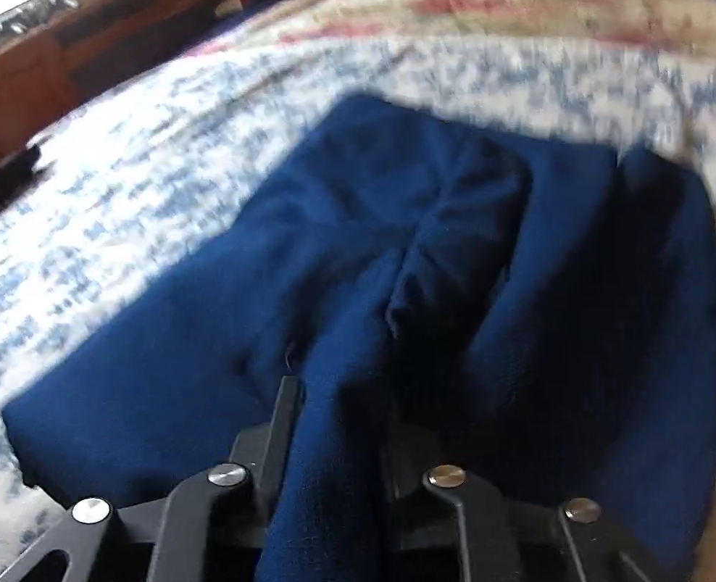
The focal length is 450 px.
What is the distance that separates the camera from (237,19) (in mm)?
1075

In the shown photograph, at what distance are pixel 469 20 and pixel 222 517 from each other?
0.822m

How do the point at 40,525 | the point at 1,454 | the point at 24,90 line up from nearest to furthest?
the point at 40,525
the point at 1,454
the point at 24,90

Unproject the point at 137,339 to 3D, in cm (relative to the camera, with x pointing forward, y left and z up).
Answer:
(16.0, 8.7, -2.0)

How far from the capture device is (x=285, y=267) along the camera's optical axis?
17.7 centimetres

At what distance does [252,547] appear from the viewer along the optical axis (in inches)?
2.60

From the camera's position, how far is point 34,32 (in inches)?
35.70

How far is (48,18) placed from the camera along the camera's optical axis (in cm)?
106.8

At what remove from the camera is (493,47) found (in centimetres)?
53.1

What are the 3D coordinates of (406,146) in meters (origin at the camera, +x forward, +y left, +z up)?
(0.249, -0.029, 0.083)

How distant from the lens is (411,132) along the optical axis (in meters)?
0.256

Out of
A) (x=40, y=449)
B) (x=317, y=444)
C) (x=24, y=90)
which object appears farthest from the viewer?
(x=24, y=90)

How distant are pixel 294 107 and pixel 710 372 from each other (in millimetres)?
473

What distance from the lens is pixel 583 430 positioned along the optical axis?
0.447 feet

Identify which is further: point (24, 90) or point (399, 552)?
point (24, 90)

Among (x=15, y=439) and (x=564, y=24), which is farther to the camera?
(x=564, y=24)

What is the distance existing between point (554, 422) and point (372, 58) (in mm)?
565

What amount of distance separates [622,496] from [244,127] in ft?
1.566

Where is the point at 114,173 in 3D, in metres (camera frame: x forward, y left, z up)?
(0.454, 0.285, 0.137)

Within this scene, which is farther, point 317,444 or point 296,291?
point 296,291

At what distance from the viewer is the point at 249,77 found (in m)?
0.596

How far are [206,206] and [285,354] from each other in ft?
0.801

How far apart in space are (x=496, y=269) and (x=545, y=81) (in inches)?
14.32
